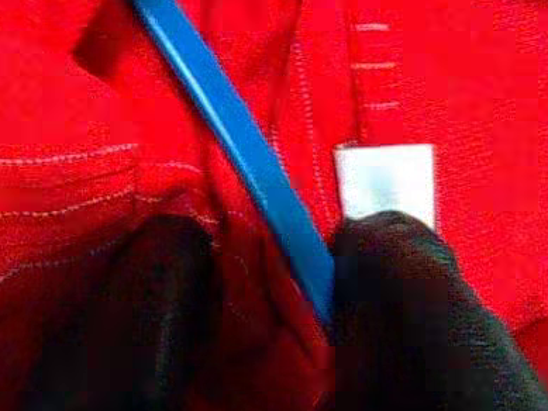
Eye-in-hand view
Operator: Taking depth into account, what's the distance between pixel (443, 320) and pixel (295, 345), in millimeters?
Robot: 33
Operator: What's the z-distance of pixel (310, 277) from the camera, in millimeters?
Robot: 92
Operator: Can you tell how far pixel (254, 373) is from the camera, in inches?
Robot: 3.7
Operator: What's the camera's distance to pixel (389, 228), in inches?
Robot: 3.6
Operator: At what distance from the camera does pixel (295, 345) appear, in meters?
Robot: 0.096
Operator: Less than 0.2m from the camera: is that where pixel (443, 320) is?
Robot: Yes.
